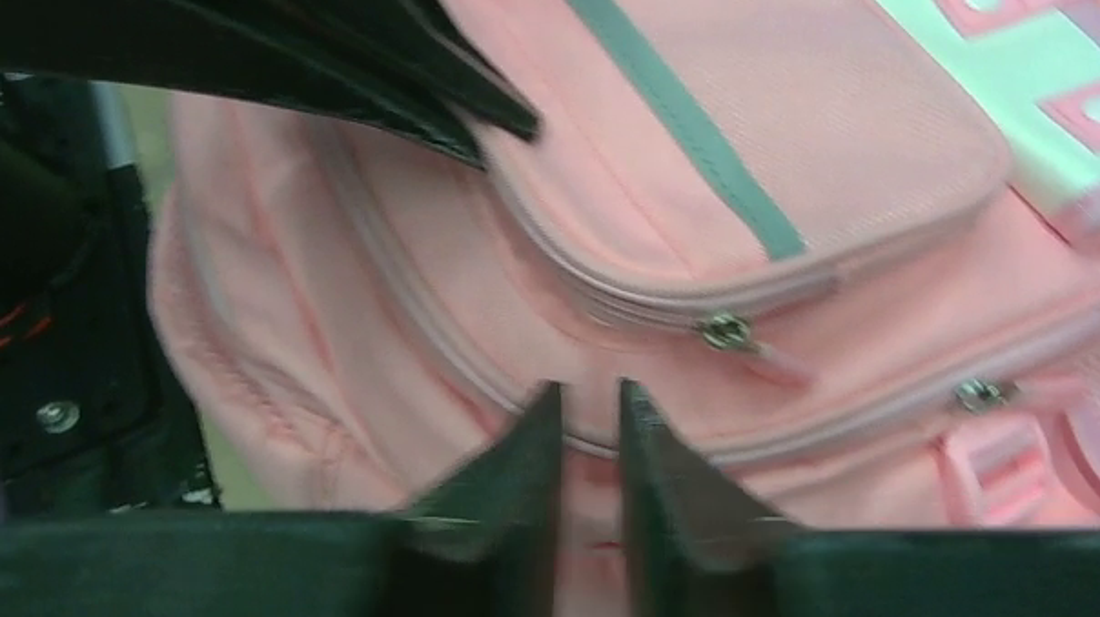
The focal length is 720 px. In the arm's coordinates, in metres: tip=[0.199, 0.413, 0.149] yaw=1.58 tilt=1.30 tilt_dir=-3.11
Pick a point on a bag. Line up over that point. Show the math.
Bag: pixel (758, 221)
Going straight down, the gripper lands at: (599, 423)
Error right in the picture ≈ 0.038 m
Error up in the picture ≈ 0.041 m
Picture right, in the arm's axes = (cos(yaw), sin(yaw)) = (cos(1.58), sin(1.58)) = (-0.009, 1.000)
Picture up, in the arm's axes = (-sin(yaw), cos(yaw)) = (-1.000, -0.009)
Move = error right × picture right + error up × picture up = 0.038 × (-0.009, 1.000) + 0.041 × (-1.000, -0.009) = (-0.041, 0.038) m
Goal = tip + move = (0.199, 0.413) + (-0.041, 0.038) = (0.158, 0.451) m
Distance to move = √((-0.041)² + 0.038²) = 0.056 m
Lined up already (within 0.02 m)? 0.056 ≥ 0.02, so no
